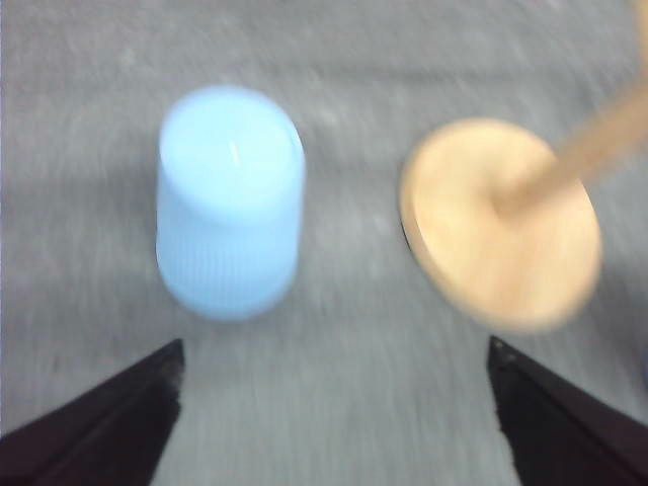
please estimate depth for the spot at (241, 310) -> Roughly 27.5 centimeters.
please estimate depth for the spot at (298, 417) -> Roughly 26.3 centimeters.
please estimate depth for the spot at (209, 86) -> Roughly 33.2 centimeters.
please estimate depth for the spot at (414, 374) -> Roughly 28.8 centimeters.
please estimate depth for the spot at (229, 223) -> Roughly 19.5 centimeters.
please estimate depth for the spot at (267, 289) -> Roughly 27.0 centimeters.
How far off is the spot at (623, 138) from whoever took this picture? -> 22.9 centimeters or so.
Between the spot at (209, 86) and the spot at (241, 310), what's the distance? -> Straight line: 16.6 centimeters.
